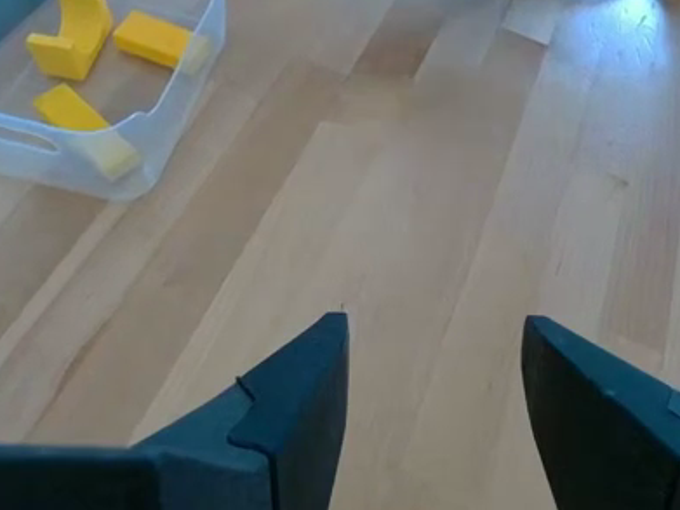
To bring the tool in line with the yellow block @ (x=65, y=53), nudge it left.
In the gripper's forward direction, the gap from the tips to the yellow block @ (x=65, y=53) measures 30.3 cm.
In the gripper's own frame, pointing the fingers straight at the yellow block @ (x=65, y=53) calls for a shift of 22.9 cm to the left and 4.8 cm up.
